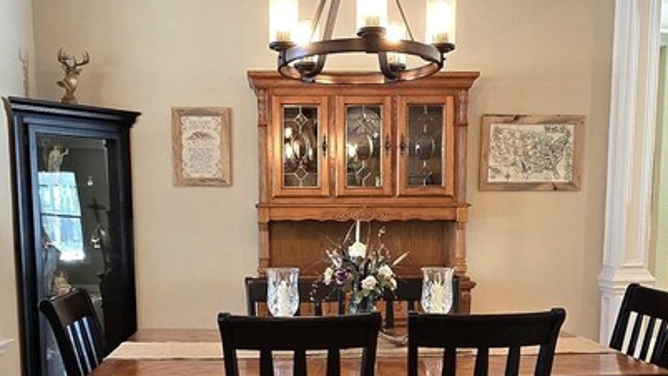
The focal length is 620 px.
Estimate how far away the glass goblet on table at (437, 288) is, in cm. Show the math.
Edge pixels: (437, 267), (437, 314)
Real span ≈ 17.4 cm
Span in the image = 314 − 267 = 47 px
Depth = focal length × real span ÷ span in the image = 620 × 17.4 ÷ 47 = 229.5 cm
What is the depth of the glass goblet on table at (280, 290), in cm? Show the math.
Edge pixels: (282, 268), (283, 318)
Real span ≈ 18.3 cm
Span in the image = √((283 − 282)² + (318 − 268)²) = 50 px
Depth = focal length × real span ÷ span in the image = 620 × 18.3 ÷ 50 = 226.9 cm
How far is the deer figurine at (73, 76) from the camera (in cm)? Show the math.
Edge pixels: (64, 50), (63, 103)
Real span ≈ 30.3 cm
Span in the image = √((64 − 63)² + (103 − 50)²) = 53 px
Depth = focal length × real span ÷ span in the image = 620 × 30.3 ÷ 53 = 354.5 cm
